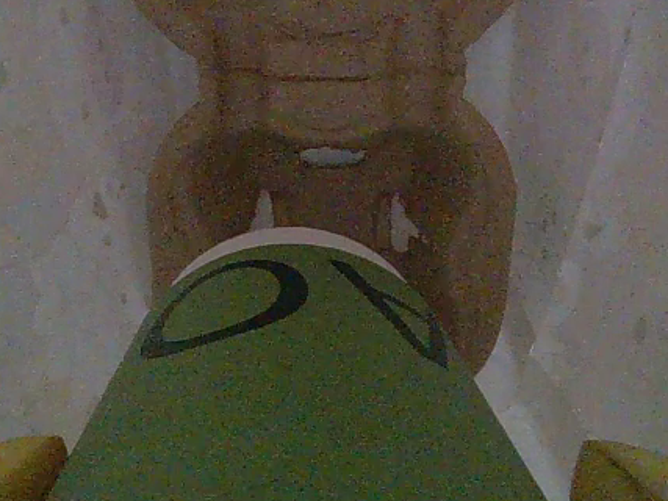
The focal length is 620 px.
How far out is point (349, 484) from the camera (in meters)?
0.062

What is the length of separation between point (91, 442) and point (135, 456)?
0.038ft

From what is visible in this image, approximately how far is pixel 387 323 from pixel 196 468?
3.9 cm

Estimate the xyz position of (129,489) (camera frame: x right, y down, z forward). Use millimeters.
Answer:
(-22, 25, 65)

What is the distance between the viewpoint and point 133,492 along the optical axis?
6.4cm

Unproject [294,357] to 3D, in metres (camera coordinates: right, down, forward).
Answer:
(-0.005, 0.014, 0.081)

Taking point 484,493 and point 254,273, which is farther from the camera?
point 254,273

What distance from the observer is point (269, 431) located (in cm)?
6.8

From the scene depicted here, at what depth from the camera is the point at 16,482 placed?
7.8 centimetres

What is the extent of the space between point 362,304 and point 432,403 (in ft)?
0.071

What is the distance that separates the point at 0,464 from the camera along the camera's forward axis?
79 millimetres

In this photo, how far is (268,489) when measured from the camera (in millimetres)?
60

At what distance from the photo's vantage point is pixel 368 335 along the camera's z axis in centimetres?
8.8

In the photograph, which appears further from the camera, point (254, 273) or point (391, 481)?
point (254, 273)

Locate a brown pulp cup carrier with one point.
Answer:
[324,171]

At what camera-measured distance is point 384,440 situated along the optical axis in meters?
0.069

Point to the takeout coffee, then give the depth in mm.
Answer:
(302, 453), 65 mm

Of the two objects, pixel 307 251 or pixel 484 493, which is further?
pixel 307 251
